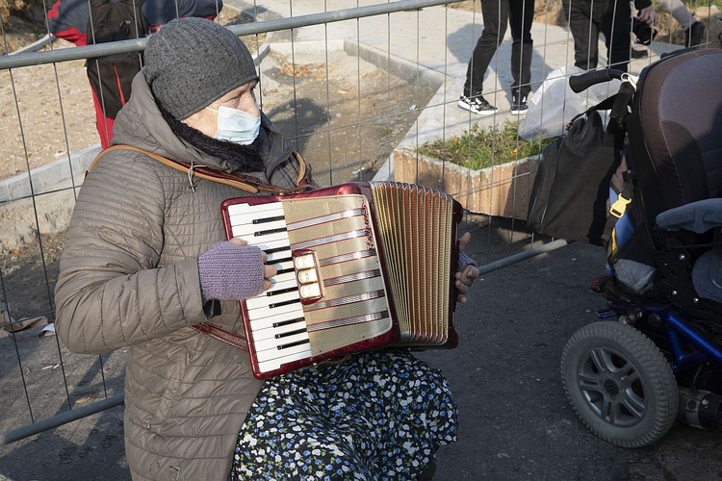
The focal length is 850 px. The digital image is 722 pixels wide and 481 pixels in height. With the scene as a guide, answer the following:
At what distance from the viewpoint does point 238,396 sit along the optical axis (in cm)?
231

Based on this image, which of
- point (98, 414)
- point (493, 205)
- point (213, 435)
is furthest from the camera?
point (493, 205)

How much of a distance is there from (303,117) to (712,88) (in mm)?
5299

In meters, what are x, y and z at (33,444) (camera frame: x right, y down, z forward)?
(-1.34, 0.84, 3.49)

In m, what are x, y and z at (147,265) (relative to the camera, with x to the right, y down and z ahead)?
(-0.58, 0.07, 2.29)

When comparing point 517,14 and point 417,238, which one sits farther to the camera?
point 517,14

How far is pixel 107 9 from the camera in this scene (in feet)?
15.9

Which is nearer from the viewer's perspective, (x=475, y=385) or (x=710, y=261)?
(x=710, y=261)

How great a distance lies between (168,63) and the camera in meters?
2.30

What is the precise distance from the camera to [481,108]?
6.14 m

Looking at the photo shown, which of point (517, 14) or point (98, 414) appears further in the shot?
point (517, 14)

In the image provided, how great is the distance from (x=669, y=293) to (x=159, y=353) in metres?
1.80

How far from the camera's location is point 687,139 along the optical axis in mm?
3117

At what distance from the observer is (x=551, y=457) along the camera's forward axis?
3334 millimetres

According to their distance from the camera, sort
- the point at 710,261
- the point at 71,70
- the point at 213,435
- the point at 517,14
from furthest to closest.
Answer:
the point at 71,70, the point at 517,14, the point at 710,261, the point at 213,435

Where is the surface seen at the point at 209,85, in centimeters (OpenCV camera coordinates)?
(-42, -43, 234)

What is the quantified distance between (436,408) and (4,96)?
7293mm

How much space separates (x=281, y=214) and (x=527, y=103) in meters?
4.32

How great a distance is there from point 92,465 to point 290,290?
5.03 ft

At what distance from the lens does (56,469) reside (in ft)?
10.9

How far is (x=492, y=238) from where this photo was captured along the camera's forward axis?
531 cm

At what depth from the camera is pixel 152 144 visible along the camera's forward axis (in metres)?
2.35

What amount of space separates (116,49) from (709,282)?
2.23m
